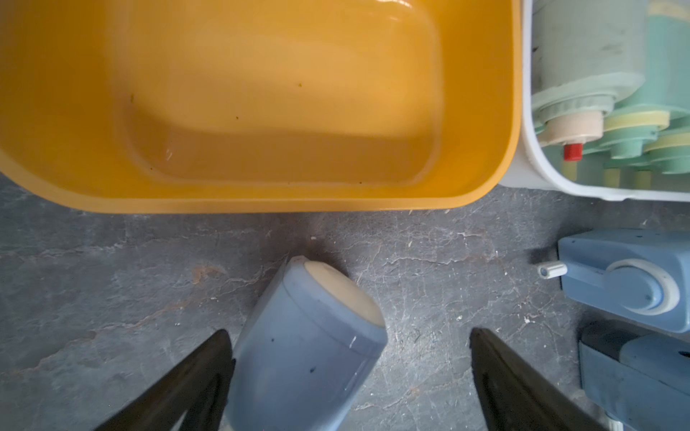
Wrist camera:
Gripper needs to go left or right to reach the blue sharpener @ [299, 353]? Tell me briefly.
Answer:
The blue sharpener @ [299, 353] lies to the gripper's left.
